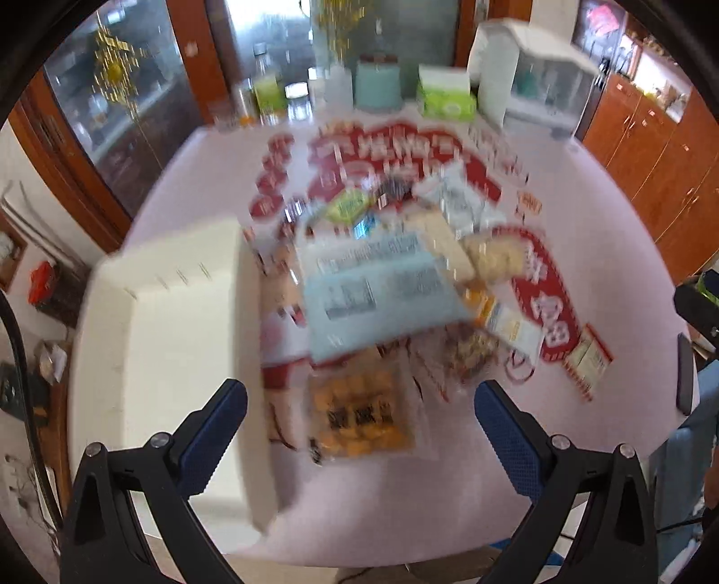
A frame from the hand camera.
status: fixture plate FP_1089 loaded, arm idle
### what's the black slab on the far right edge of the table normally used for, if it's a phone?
Calls, messages and apps

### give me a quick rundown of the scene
A round-edged table with a pale pink cover and red printed characters holds a loose pile of packaged items in the middle. Jars, bottles and a clear-fronted white container sit along the back edge, in front of wood-framed glass doors. Two dark gripper fingers with blue pads reach in from the bottom.

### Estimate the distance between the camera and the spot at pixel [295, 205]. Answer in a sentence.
Measured from the camera, the spot at pixel [295, 205] is 15.8in away.

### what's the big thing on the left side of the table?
An empty white plastic bin

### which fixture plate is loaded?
Fixture plate FP_1089 is loaded.

